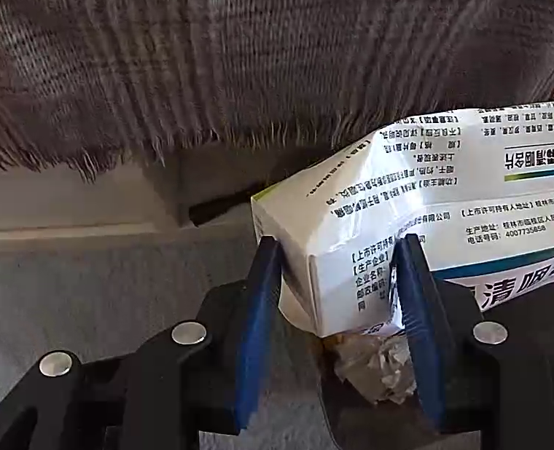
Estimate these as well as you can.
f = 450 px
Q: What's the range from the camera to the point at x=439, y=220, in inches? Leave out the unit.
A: 5.0
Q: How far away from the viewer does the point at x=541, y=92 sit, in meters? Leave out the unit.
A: 0.234
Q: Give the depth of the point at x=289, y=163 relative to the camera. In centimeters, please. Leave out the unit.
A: 28.6
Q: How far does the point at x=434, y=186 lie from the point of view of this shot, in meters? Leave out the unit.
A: 0.126
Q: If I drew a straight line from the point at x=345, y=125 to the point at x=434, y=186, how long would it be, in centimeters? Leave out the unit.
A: 14.1
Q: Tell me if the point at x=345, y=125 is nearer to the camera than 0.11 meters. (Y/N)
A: N
